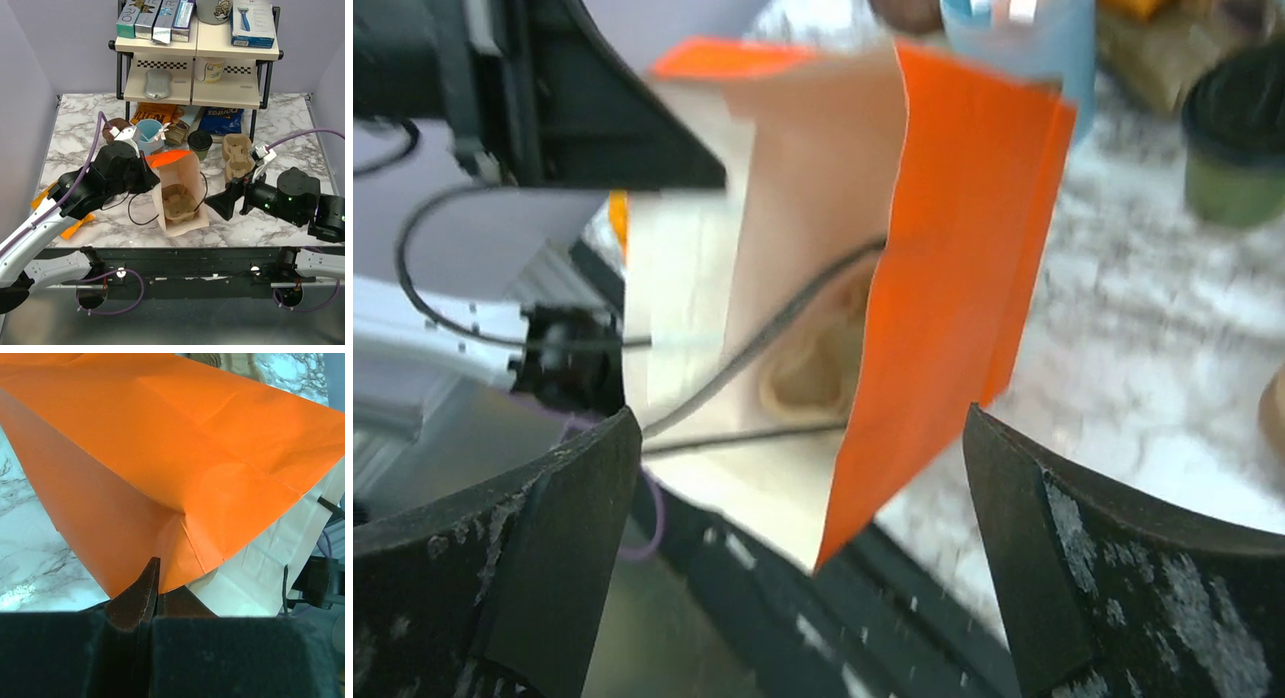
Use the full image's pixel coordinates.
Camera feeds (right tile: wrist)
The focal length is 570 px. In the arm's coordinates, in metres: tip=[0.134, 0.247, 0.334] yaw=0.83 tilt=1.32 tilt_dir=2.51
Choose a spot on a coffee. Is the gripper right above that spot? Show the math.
Coffee: at (1236, 143)
Where the gripper would land: (991, 543)
Error right in the picture ~ 0.188 m
Error up in the picture ~ 0.203 m
Picture right, in the arm's axes = (cos(yaw), sin(yaw)) = (cos(0.83), sin(0.83)) = (0.675, 0.738)
Picture up, in the arm's axes = (-sin(yaw), cos(yaw)) = (-0.738, 0.675)
Move = error right * picture right + error up * picture up = 0.188 * (0.675, 0.738) + 0.203 * (-0.738, 0.675) = (-0.023, 0.276) m
Goal = tip + move = (0.134, 0.247) + (-0.023, 0.276) = (0.111, 0.523) m
Distance to move = sqrt((-0.023)**2 + 0.276**2) = 0.277 m
Lined up (within 0.02 m)? 0.277 >= 0.02, so no
